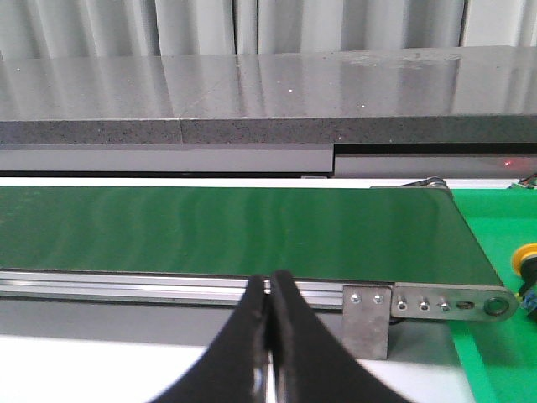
Query: How wide do my fingers need to spread to hold the metal bracket @ <366, 302>? Tell me briefly.
Result: For the metal bracket @ <366, 302>, the width is 3.2 cm.
Query: What distance is the metal bracket @ <366, 302> from the camera at? Tell me briefly.
Result: The camera sees the metal bracket @ <366, 302> at a depth of 29.6 cm.
